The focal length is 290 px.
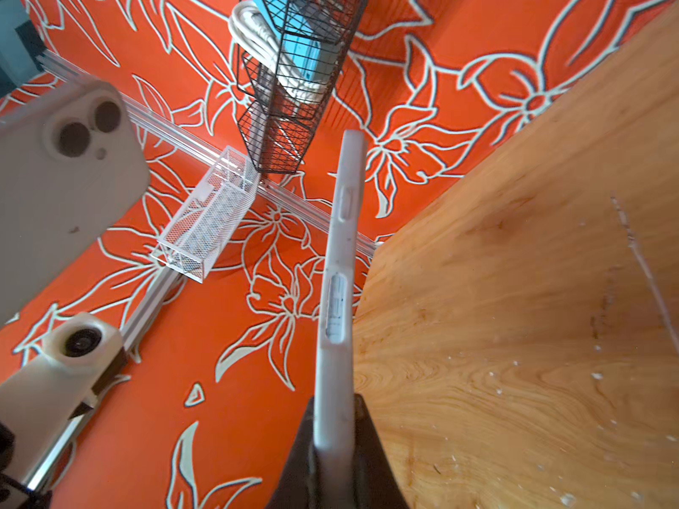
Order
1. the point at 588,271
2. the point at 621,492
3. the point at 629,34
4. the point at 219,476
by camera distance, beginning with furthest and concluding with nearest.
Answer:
the point at 219,476
the point at 629,34
the point at 588,271
the point at 621,492

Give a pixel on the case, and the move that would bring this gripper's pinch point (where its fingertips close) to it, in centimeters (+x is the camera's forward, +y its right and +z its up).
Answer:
(340, 282), offset (-0.1, 0.2, 3.9)

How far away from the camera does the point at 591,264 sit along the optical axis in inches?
9.29

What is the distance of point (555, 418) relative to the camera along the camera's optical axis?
0.212m

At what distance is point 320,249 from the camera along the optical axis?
80.0 centimetres

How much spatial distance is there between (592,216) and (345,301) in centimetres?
27.7

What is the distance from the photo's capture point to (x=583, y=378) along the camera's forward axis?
206 mm

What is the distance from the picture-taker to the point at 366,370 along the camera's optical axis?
0.524 metres

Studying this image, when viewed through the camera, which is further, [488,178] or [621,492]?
[488,178]

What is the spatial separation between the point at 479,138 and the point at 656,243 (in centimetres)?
33.2

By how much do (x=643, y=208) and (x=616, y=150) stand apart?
2.88 inches

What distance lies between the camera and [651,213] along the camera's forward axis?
8.33 inches

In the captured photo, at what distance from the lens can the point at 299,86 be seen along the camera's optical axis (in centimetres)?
34.9

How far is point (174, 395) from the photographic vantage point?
574mm

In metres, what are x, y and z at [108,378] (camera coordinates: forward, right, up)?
(0.203, -0.164, -0.082)

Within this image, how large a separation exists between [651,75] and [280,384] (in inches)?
28.13

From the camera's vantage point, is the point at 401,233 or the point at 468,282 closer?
the point at 468,282

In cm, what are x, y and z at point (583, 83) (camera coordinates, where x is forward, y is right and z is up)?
(33.5, 28.9, 18.9)
